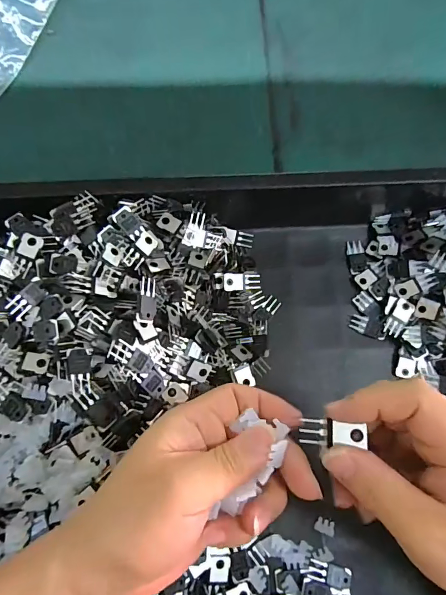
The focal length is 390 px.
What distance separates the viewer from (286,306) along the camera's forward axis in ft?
1.202

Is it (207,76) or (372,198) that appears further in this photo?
(207,76)

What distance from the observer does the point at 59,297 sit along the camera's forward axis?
294mm

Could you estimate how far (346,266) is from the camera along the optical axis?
0.378 meters

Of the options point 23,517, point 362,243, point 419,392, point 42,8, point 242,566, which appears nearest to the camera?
point 419,392

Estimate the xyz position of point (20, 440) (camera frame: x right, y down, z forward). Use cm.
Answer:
(-14.8, 10.4, 28.1)

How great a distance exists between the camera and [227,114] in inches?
16.98

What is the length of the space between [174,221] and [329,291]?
0.531 feet

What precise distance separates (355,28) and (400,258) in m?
0.316

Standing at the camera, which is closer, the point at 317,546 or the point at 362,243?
the point at 317,546

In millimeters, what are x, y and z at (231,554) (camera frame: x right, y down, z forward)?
(6, 200, 300)

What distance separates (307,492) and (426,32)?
560mm

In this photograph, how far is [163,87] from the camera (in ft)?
1.483

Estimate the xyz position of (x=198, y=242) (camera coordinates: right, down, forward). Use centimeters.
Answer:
(-2.1, -4.8, 33.5)

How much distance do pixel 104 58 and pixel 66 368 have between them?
1.262 feet

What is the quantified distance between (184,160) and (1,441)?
308 mm

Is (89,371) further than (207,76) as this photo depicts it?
No

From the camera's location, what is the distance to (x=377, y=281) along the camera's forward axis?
14.31 inches

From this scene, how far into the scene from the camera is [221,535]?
0.673 ft

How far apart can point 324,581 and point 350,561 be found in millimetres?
27

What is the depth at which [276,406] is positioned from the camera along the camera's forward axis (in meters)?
0.224

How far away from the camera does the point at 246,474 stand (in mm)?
201

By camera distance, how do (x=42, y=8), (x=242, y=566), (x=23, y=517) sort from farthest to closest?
(x=42, y=8), (x=242, y=566), (x=23, y=517)
